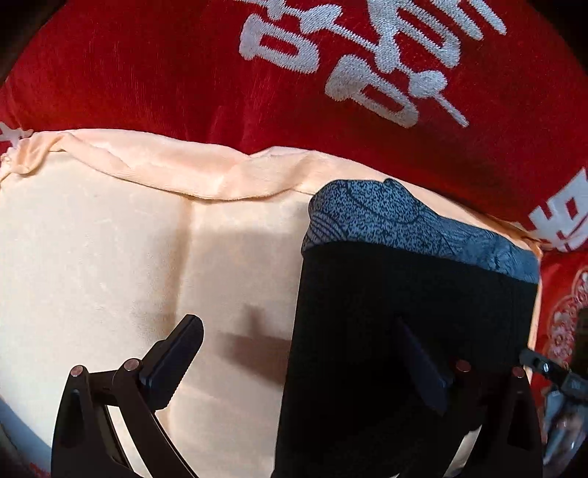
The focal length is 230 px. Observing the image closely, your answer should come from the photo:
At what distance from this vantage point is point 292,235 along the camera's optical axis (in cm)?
18.9

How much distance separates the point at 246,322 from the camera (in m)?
0.17

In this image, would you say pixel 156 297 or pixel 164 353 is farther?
pixel 156 297

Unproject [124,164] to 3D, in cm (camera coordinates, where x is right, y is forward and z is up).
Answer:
(-16.3, 16.4, 8.0)

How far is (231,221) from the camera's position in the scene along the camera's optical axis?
187 millimetres

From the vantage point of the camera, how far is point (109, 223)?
16.1 centimetres

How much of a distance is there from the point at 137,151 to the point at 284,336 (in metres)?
0.22

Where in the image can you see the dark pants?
(404, 294)

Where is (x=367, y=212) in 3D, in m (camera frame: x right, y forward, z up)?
(0.045, 0.131, 0.021)

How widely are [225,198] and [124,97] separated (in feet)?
0.46

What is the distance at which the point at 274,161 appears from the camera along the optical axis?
0.18 m

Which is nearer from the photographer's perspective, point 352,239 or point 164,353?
point 164,353

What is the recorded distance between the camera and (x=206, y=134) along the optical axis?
17.2 cm

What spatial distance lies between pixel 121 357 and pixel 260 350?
0.14 meters

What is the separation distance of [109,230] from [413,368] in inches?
9.72

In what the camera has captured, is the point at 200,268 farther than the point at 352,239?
Yes

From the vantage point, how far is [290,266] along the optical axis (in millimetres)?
185

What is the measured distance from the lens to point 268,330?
0.17m
